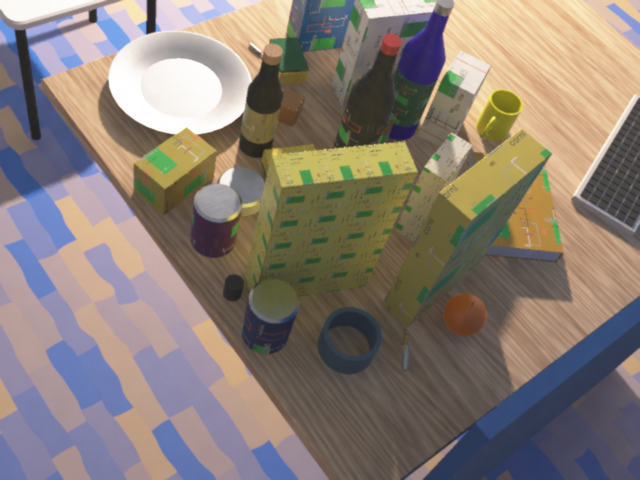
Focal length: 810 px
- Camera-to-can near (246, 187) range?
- The depth is 1.36 meters.
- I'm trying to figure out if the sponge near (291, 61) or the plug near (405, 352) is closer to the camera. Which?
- The plug is nearer.
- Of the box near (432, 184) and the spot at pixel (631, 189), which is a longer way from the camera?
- It would be the spot at pixel (631, 189).
